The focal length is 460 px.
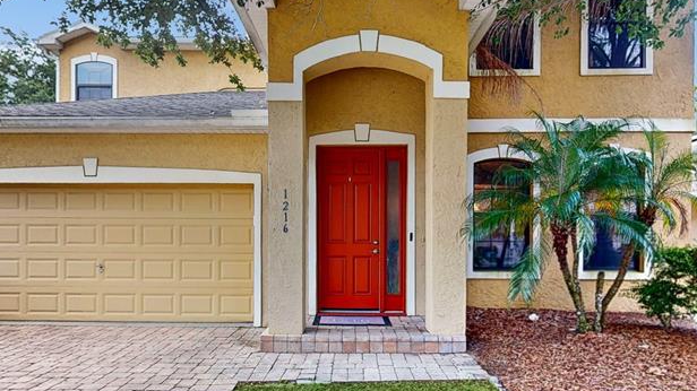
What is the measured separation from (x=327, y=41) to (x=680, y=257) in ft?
18.3

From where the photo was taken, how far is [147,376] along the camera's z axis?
5231 mm

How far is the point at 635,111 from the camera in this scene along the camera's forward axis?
25.7 ft

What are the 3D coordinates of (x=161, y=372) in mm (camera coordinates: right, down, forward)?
(-2185, 2056, 5365)

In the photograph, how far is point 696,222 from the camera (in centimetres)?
1219

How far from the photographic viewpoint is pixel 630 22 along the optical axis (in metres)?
6.37

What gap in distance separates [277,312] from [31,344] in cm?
368

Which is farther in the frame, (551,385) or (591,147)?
(591,147)

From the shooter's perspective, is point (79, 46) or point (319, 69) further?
point (79, 46)

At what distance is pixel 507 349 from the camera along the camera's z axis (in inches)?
235

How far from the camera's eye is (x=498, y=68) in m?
7.77

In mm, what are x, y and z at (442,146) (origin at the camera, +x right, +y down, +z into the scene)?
(1206, -638, 5841)

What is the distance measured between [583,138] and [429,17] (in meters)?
2.52

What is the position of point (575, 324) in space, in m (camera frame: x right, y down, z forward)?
(3.38, 1.92, 6.90)

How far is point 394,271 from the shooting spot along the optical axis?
7353 mm

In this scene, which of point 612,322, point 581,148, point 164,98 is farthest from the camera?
point 164,98

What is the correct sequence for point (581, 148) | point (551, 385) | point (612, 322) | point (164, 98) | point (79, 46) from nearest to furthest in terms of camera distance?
point (551, 385) < point (581, 148) < point (612, 322) < point (164, 98) < point (79, 46)

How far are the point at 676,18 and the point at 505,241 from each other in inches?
185

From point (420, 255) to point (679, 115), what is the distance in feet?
16.6

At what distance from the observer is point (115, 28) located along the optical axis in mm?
6954

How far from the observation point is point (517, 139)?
303 inches

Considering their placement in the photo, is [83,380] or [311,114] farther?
[311,114]

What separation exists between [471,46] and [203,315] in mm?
6082
